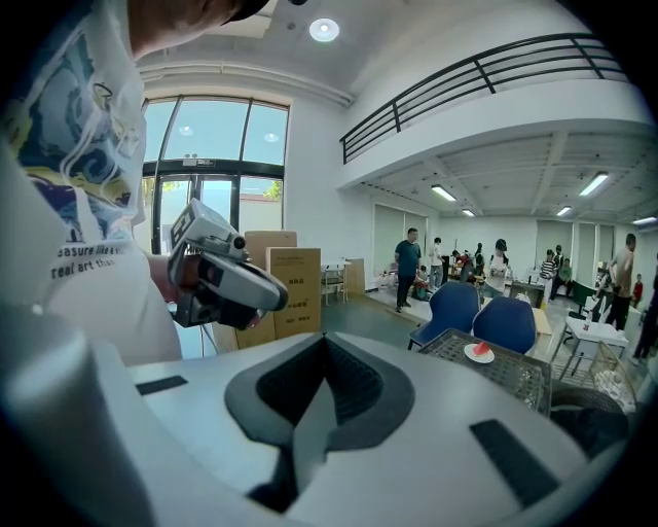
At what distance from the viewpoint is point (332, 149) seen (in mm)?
3189

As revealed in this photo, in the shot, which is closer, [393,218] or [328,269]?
[328,269]

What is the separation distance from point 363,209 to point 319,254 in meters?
2.57

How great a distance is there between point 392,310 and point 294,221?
2.56 meters

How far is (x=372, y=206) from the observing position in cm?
391.4

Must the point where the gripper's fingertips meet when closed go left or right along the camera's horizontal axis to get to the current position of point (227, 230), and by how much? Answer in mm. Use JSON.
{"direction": "left", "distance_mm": 115}

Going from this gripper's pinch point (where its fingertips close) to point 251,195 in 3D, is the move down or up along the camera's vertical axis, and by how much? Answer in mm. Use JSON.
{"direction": "up", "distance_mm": 1274}

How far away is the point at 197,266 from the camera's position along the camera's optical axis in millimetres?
134

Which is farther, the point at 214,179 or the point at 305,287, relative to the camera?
the point at 214,179

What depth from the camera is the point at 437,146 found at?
139.7 centimetres

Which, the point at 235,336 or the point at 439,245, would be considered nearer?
the point at 235,336

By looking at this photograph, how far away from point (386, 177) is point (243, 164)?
117.50 inches

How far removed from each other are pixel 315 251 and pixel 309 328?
0.92m

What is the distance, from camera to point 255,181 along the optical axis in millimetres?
2752

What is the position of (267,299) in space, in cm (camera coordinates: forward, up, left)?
(12.6, -3.6, 5.4)

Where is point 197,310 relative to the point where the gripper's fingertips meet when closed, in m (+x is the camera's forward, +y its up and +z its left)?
(0.026, -0.004, 0.135)

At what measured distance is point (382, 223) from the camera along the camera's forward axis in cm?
421.0

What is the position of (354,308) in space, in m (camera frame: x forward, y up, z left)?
(2.766, -0.946, -0.447)

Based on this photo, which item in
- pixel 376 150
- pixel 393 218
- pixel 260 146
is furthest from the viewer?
pixel 393 218

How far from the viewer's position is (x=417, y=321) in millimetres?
2232

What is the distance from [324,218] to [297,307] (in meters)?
2.19

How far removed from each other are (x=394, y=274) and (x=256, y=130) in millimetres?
4900

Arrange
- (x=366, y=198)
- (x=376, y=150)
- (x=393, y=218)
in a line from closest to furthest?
(x=376, y=150) < (x=366, y=198) < (x=393, y=218)

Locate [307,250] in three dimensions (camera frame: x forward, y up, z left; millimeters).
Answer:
(1650, 68, 236)

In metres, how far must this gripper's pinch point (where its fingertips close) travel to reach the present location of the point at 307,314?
1.73

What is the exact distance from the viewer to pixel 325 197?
3.26 metres

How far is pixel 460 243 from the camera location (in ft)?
15.81
